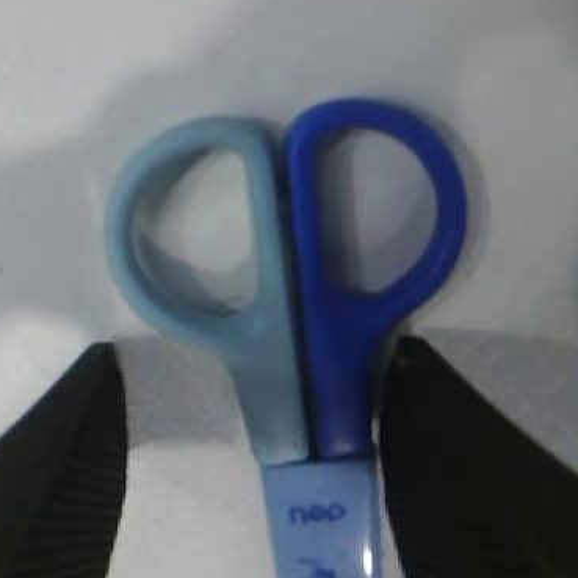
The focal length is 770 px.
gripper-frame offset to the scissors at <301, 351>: 0.3 inches right, 0.2 inches up, 0.1 inches back
